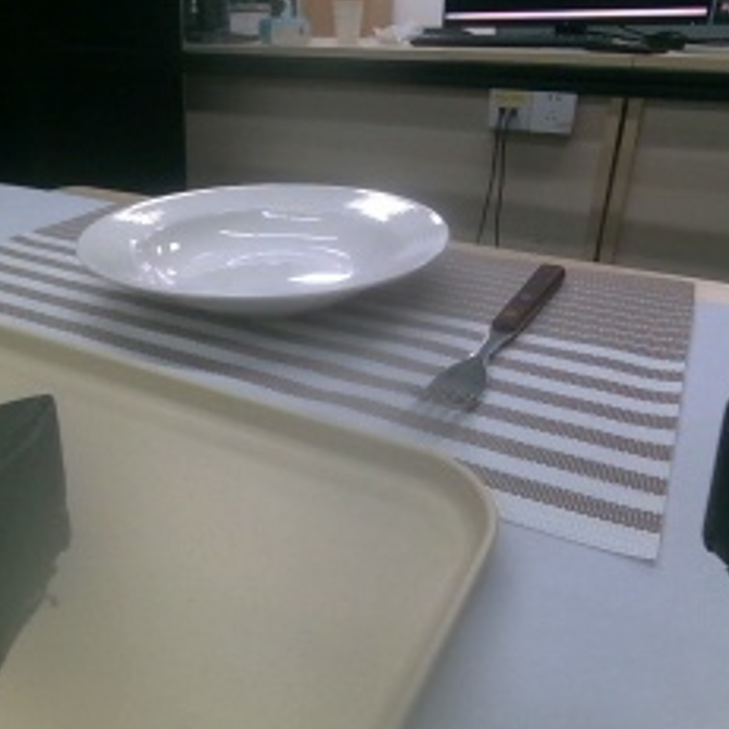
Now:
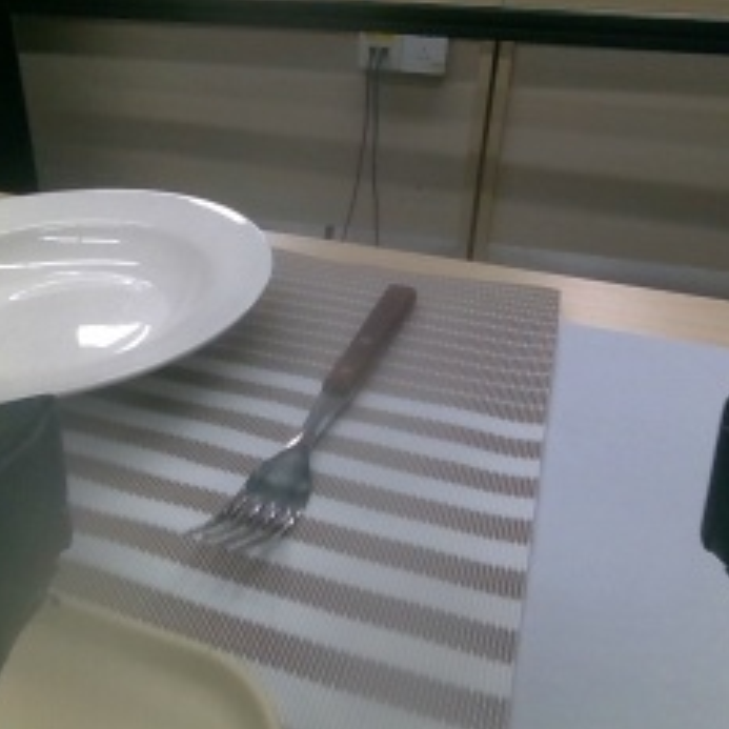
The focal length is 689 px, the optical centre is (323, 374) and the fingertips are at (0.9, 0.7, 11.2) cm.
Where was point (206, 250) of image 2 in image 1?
[393, 227]
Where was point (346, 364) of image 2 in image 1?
[511, 310]
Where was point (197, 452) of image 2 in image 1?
[390, 360]
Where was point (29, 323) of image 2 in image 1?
[253, 268]
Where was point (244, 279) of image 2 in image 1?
[423, 246]
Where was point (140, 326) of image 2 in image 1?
[339, 273]
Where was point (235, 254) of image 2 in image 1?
[415, 230]
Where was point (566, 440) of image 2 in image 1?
[705, 375]
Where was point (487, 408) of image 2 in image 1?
[633, 349]
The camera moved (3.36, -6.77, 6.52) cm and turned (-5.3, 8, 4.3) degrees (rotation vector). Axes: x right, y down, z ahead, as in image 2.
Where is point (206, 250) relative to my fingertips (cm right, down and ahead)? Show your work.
In image 1: (393, 227)
Lens distortion: small
With the camera's turn undone = (393, 227) rotated by (5.3, -8, -4.3) degrees = (283, 158)
Disparity in y = 158 - 250 = -92 px
Pixels from centre = 158 - 374 = -216 px
Depth = (focal length × move down - pixels from centre × move ahead) / disparity = (689 × (-6.77) - (-216) × 6.52) / (-92) = (-4664.53 - (-1408.32)) / (-92) = -3256.21 / (-92) = 35.4 cm
Right of the camera = (x - centre x) × depth / focal length = (206 - 323) × 35.4 / 689 = -6.0 cm
Down from the camera = (y - centre y) × depth / focal length = (250 - 374) × 35.4 / 689 = -6.4 cm
From the fingertips = (right, down, depth) - fingertips = (-6.0, -6.4, 35.4) - (0.9, 0.7, 11.2) = (-6.9, -7.1, 24.2) cm
Between the fingers? no
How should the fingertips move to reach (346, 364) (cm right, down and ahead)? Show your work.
In image 1: (511, 310)
Lens distortion: small
With the camera's turn undone = (511, 310) rotated by (5.3, -8, -4.3) degrees = (405, 237)
Disparity in y = 237 - 364 = -127 px
Pixels from centre = 237 - 374 = -137 px
Depth = (focal length × move down - pixels from centre × move ahead) / disparity = (689 × (-6.77) - (-137) × 6.52) / (-127) = (-4664.53 - (-893.24)) / (-127) = -3771.29 / (-127) = 29.7 cm
Right of the camera = (x - centre x) × depth / focal length = (346 - 323) × 29.7 / 689 = 1.0 cm
Down from the camera = (y - centre y) × depth / focal length = (364 - 374) × 29.7 / 689 = -0.4 cm
From the fingertips = (right, down, depth) - fingertips = (1.0, -0.4, 29.7) - (0.9, 0.7, 11.2) = (0.1, -1.1, 18.5) cm
Between the fingers? no
